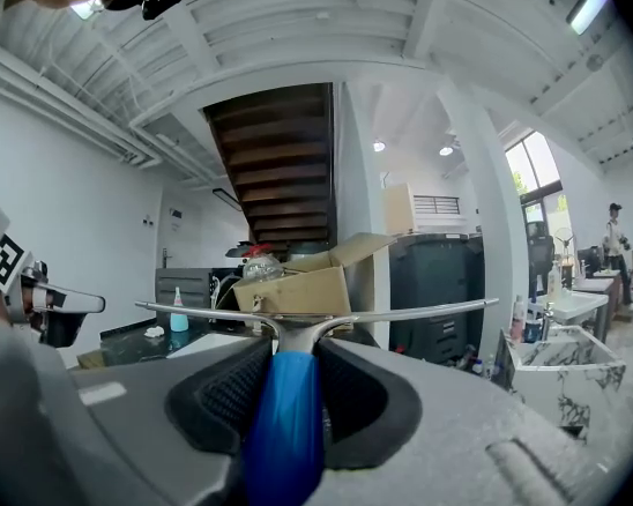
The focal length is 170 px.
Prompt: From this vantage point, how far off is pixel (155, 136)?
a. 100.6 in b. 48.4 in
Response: b

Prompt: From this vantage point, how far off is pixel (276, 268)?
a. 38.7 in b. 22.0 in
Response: a

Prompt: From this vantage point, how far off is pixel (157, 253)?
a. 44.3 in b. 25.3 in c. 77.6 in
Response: c

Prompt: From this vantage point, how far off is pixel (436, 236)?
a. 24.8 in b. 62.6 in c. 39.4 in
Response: c

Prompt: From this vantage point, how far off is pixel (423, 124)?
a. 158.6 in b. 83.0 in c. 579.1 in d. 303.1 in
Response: a

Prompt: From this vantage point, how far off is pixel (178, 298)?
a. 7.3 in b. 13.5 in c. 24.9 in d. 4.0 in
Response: c

